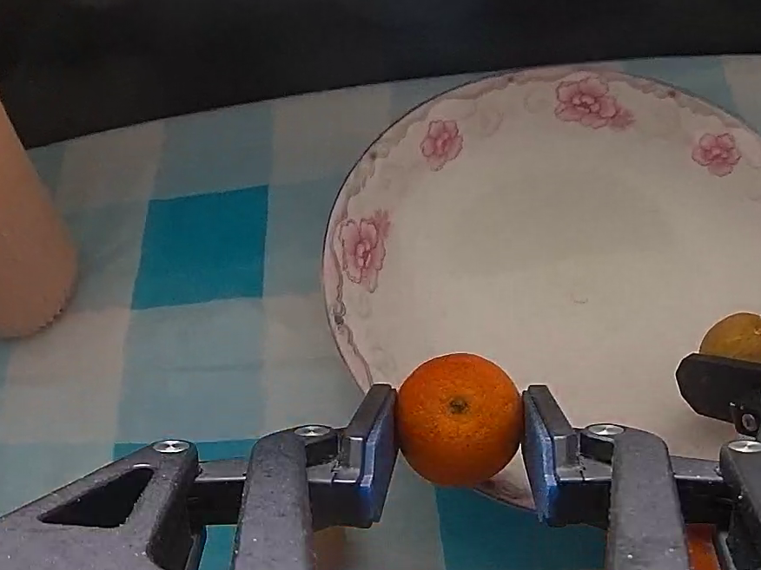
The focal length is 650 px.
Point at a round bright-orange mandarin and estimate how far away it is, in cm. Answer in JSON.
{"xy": [459, 418], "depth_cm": 13.5}
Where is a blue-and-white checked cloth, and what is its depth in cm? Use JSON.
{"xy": [208, 258], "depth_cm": 24.9}
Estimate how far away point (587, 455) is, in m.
0.112
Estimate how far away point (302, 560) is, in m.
0.069
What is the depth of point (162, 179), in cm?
27.2
